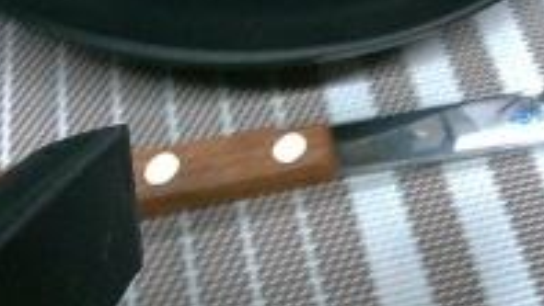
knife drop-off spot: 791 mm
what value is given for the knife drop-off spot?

the knife drop-off spot is given as 791 mm.

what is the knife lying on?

the knife is on a striped woven cloth.

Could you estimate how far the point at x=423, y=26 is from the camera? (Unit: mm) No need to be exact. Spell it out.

One hundred twenty-six millimetres.

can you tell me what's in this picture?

a knife with a wooden handle lies on a brown and white striped cloth, with the edge of a round dark object above it and a black gripper finger at the left.

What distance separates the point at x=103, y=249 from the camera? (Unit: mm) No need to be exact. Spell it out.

Eighty-four millimetres.

